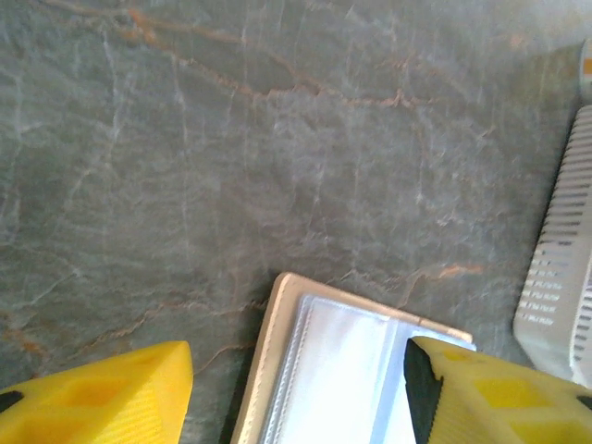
Q1. What's the along-axis gap between the gripper tips and the holder seen at (277, 361)? In cm, please.
A1. 2.5 cm

Q2. For the gripper to line up with the holder seen at (277, 361), what vertical move in the tool frame is needed? In cm, please.
A2. Down 2.8 cm

Q3. For the holder seen at (277, 361), what's the left/right correction for the gripper? In cm, please.
A3. Left 0.6 cm

